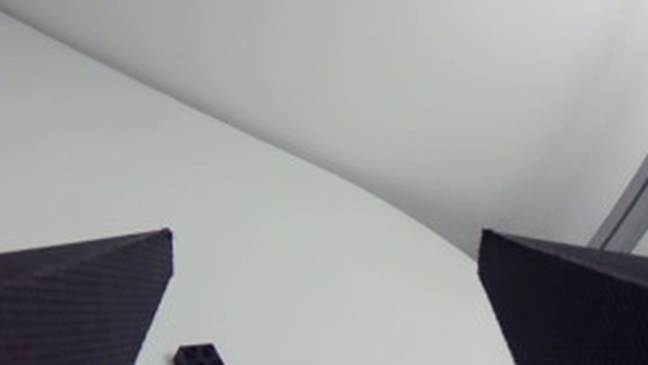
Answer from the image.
Estimate the distance between the camera and pixel (520, 158). I need it in centimetres. A rough figure will do.
87 cm
depth of pixel (85, 164)
I need it in centimetres. A rough figure will do.
54 cm
What's the distance to pixel (290, 160) from the camera position (centimetres)? A rough figure will do.
83 cm
